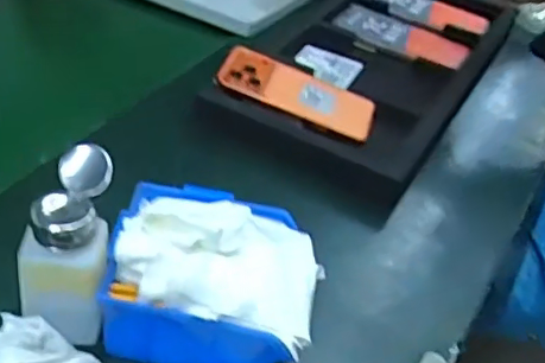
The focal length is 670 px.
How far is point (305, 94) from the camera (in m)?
0.687
